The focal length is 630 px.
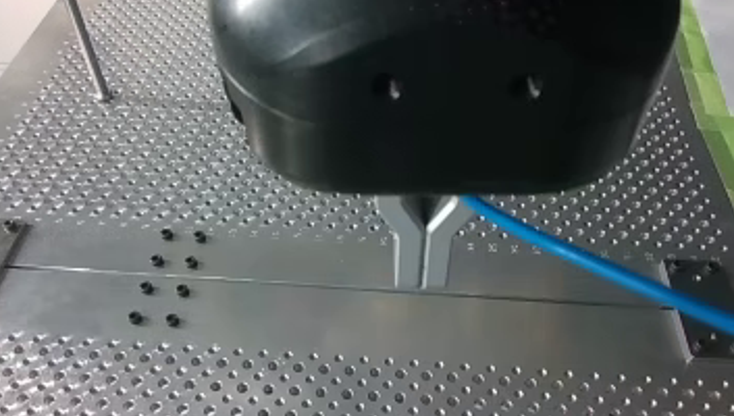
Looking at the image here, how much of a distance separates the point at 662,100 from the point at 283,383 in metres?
0.533

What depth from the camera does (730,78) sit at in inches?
29.78

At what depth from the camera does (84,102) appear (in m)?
0.709

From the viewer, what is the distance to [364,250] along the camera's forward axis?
568 millimetres

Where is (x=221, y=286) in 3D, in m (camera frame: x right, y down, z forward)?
(-0.125, 0.067, 0.540)

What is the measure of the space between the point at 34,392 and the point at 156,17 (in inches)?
20.60

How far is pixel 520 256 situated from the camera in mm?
565

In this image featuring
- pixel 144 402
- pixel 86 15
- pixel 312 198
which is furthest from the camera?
pixel 86 15

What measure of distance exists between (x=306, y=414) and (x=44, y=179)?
1.193 ft

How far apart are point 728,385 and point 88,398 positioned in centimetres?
48.7

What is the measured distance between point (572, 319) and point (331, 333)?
0.658 ft

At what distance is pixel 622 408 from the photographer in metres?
0.466

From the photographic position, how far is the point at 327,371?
0.488 metres

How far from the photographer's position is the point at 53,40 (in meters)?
0.792

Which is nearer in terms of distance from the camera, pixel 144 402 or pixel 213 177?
pixel 144 402

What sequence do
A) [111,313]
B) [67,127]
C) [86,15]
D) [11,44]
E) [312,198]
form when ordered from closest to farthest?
[111,313] → [312,198] → [67,127] → [86,15] → [11,44]

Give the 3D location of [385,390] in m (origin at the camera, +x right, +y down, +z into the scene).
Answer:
(0.014, 0.139, 0.475)

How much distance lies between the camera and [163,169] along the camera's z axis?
2.093ft

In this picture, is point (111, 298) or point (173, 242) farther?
point (173, 242)

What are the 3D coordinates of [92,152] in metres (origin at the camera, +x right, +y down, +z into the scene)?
(-0.279, -0.056, 0.653)

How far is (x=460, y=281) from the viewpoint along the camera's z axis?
54.6cm

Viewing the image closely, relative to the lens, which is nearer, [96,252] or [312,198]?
[96,252]

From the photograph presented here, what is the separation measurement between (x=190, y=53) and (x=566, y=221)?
0.483 meters
